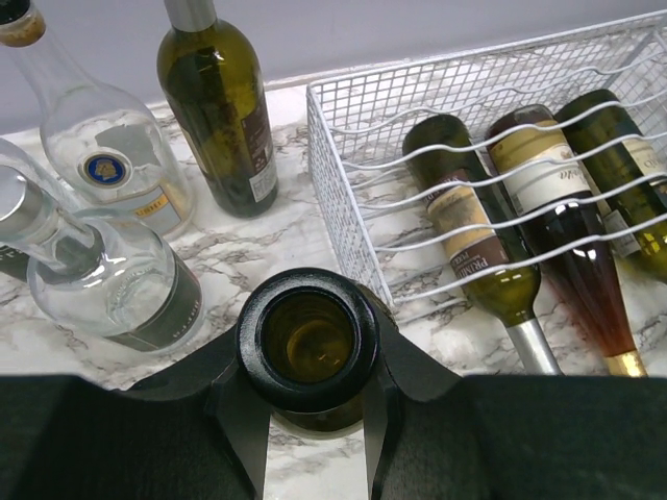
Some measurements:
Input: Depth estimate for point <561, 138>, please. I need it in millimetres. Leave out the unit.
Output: 413
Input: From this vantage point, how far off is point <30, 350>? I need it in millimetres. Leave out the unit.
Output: 393
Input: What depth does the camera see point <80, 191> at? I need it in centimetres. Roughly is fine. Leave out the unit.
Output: 33
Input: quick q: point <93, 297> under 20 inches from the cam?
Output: Yes
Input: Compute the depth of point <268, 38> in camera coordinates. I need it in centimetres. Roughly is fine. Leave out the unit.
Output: 48
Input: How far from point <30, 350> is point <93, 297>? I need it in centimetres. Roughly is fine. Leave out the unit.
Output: 20
